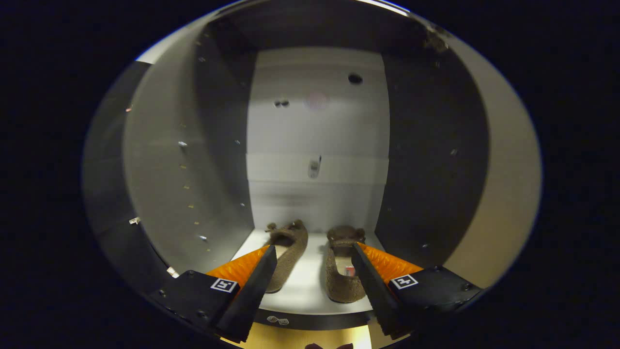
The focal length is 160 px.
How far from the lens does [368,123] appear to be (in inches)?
13.09

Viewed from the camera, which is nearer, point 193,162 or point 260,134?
point 193,162

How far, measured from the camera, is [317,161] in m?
0.362

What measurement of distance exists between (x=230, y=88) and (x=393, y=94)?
355 mm

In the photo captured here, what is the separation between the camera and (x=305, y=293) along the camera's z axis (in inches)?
7.88

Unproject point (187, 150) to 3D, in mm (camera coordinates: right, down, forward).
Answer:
(-179, -48, 167)

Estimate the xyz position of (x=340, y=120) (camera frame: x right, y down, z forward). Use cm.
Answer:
(6.0, -15.9, 33.7)

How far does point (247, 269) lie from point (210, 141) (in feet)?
0.770

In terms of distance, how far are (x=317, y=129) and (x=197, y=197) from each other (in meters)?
0.290

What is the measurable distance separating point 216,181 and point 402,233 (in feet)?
1.194

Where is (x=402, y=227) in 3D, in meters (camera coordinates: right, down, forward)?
(0.170, 0.103, 0.259)

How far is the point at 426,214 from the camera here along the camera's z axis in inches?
7.51

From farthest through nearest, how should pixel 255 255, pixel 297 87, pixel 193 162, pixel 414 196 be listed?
pixel 297 87, pixel 414 196, pixel 193 162, pixel 255 255

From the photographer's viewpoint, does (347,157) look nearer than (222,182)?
No

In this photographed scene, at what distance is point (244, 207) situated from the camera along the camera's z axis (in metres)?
0.360

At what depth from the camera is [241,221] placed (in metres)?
0.344

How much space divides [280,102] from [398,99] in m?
0.272

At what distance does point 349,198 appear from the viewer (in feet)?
1.250

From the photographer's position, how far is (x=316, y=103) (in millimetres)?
331

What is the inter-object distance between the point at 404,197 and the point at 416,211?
5.1 centimetres

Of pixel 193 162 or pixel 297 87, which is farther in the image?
pixel 297 87

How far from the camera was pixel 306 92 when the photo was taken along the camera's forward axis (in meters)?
0.325

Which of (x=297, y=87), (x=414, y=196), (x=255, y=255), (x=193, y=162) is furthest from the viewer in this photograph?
(x=297, y=87)
